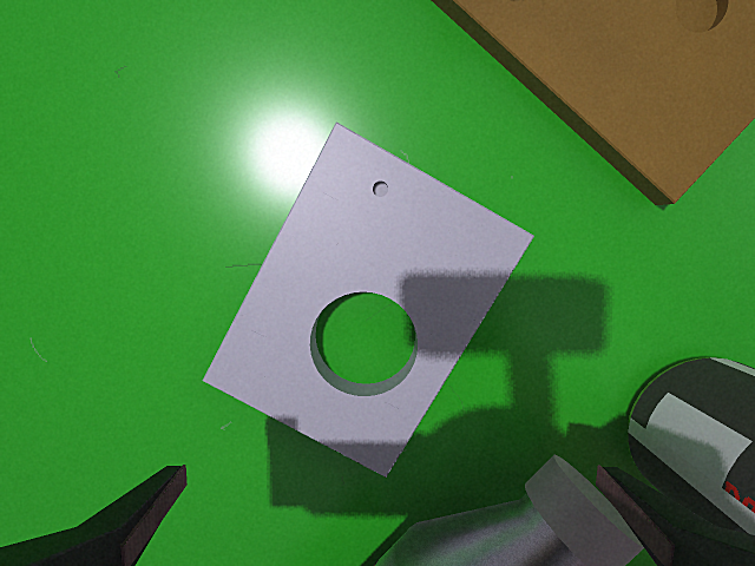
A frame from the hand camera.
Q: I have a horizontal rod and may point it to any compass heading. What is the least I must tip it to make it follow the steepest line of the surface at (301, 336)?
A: 0°
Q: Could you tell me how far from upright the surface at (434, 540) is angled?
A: 4°
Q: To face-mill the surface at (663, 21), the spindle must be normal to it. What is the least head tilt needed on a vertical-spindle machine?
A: 0°
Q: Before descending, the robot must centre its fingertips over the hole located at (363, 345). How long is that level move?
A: 2.6 centimeters
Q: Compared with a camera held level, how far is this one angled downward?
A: 82°
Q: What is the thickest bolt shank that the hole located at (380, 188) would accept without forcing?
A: 0.5 centimeters
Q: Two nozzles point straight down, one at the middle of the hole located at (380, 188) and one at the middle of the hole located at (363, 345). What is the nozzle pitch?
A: 5.1 centimeters
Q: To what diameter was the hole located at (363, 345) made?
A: 3.6 centimeters
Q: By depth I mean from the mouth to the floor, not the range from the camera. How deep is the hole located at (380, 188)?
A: 0.3 centimeters
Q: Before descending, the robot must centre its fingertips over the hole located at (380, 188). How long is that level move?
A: 7.5 centimeters
